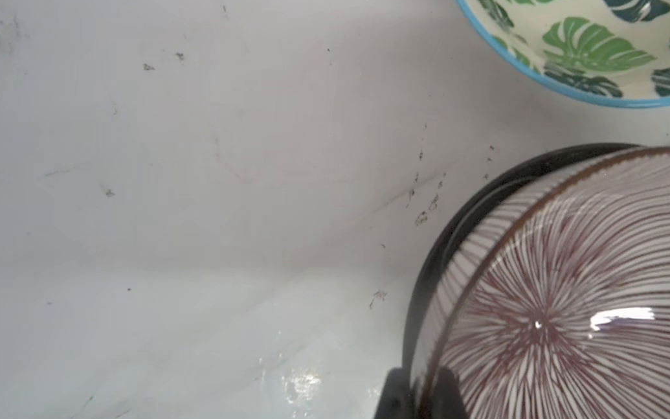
I'm trying to tell which is farther from the camera, pixel column 408, row 184 or the ribbed bowl @ column 632, row 348.
pixel column 408, row 184
I'm trying to tell which is farther from the camera, pixel column 628, row 0 or pixel column 66, row 350.
pixel column 66, row 350
What is the distance between pixel column 66, row 350 and the ribbed bowl @ column 632, row 348, measured point to point?
0.214 m
Please report the distance between the lens and pixel column 143, row 29.
0.190 m
How far is pixel column 133, row 18 from me, looking through this camera?
0.190 m
Let me know the depth of pixel column 320, row 2.
0.176 m
Tell me how far into the scene pixel column 174, row 124 sits, measured from the camera.
0.191 m
